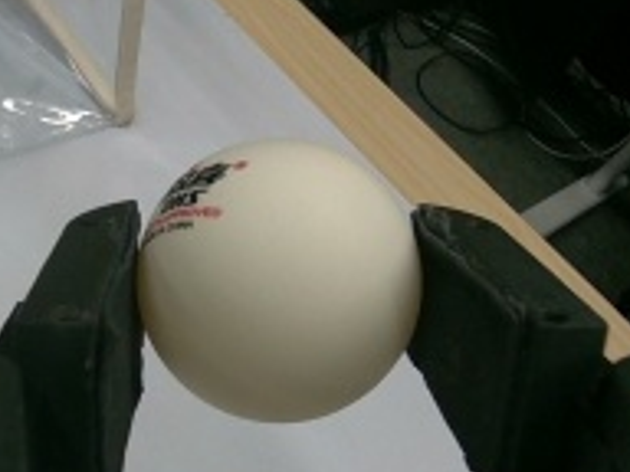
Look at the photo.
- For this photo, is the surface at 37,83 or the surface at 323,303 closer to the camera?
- the surface at 323,303
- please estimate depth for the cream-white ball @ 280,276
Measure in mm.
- approx. 86 millimeters
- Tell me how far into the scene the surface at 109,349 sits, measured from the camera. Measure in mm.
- approx. 73 millimeters
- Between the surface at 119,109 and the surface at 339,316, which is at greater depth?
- the surface at 119,109
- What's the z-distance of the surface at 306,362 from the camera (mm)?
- approx. 87 millimeters
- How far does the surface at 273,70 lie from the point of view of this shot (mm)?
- approx. 443 millimeters
